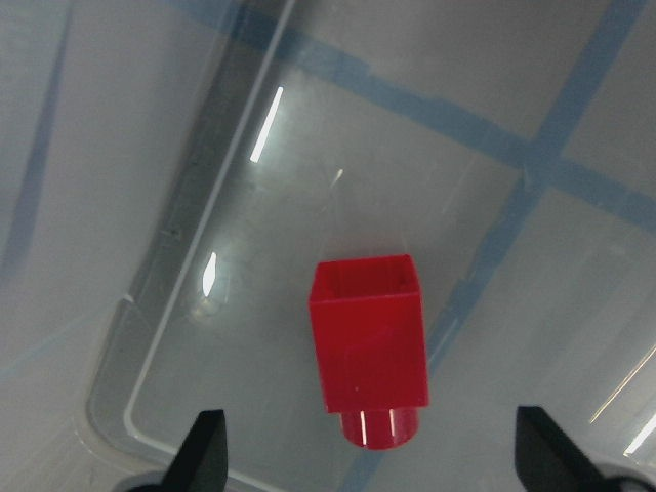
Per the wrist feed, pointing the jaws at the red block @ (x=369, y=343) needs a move up.
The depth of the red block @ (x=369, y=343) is 13 cm.
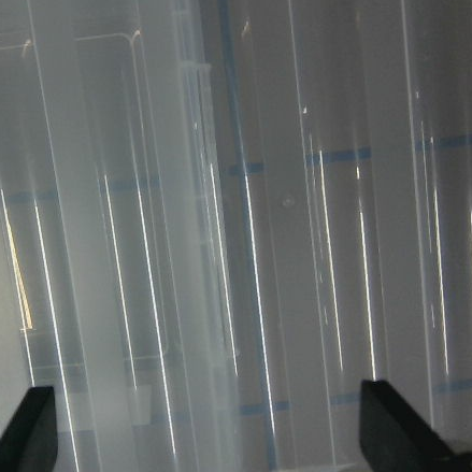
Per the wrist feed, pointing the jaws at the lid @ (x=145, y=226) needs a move up.
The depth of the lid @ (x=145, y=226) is 41 cm.
